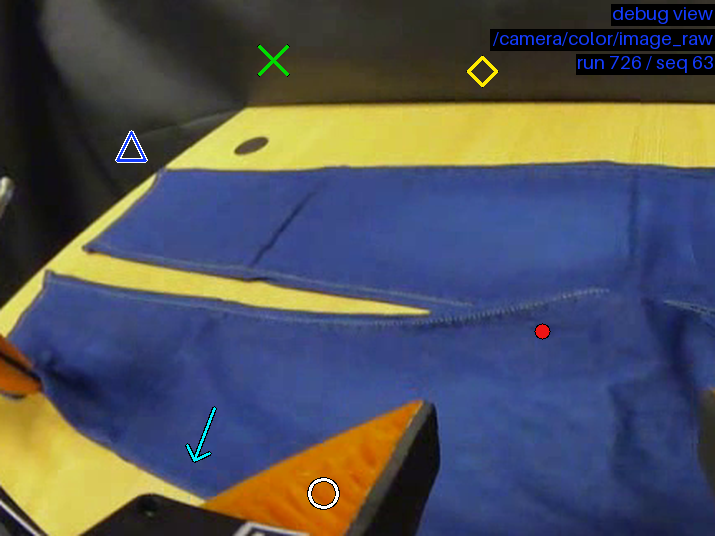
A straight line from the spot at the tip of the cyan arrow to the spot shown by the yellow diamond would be 62.4 centimeters long.
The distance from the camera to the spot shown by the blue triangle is 113.4 centimeters.
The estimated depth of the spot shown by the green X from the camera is 80.4 centimeters.
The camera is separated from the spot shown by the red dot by 35.2 centimeters.
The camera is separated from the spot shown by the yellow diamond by 66.2 centimeters.
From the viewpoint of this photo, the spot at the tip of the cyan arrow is 36.6 centimeters away.
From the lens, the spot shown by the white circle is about 11.4 centimeters away.
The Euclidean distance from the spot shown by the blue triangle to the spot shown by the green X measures 51.8 centimeters.
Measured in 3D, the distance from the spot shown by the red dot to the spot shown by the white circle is 27.4 centimeters.
